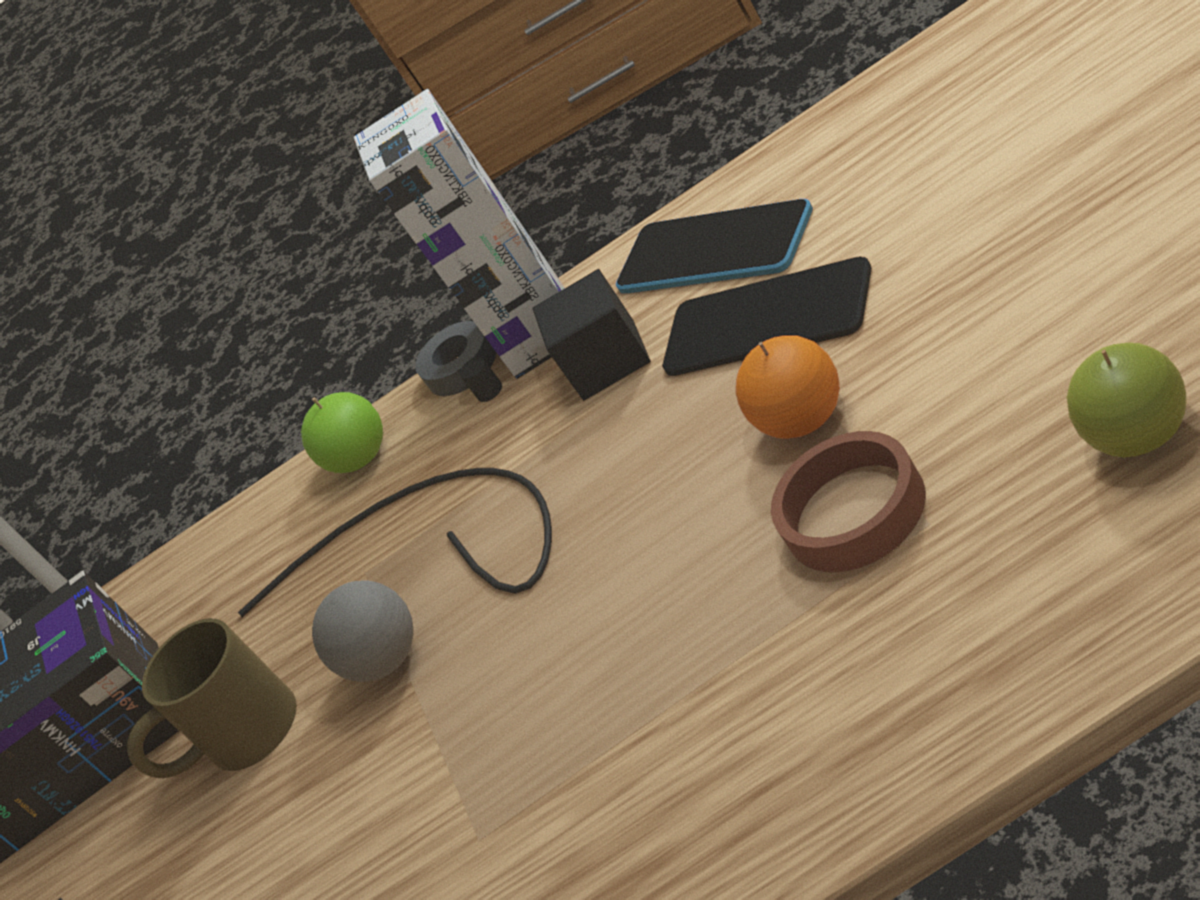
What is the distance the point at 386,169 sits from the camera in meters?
1.332

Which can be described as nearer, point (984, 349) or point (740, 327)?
point (984, 349)

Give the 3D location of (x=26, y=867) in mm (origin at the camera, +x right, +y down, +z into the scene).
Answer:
(-397, 289, 1347)

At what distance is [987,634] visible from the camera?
1068mm

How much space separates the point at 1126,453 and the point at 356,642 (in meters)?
0.496

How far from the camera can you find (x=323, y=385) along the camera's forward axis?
3209 mm

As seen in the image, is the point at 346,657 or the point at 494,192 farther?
the point at 494,192

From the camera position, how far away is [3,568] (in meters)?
3.316

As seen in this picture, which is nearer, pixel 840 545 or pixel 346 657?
pixel 840 545

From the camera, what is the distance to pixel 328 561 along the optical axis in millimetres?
1416

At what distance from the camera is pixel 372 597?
1.263m

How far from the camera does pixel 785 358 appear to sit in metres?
1.218

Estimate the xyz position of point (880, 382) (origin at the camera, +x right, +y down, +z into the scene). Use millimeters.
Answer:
(181, -43, 1252)

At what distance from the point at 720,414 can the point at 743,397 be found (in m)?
0.080

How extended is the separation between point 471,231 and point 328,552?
10.17 inches

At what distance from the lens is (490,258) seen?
4.565 feet

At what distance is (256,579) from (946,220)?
1.856 ft

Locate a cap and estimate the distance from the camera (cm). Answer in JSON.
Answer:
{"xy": [481, 379], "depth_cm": 144.1}

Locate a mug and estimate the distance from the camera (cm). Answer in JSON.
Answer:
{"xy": [219, 708], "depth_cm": 126.8}
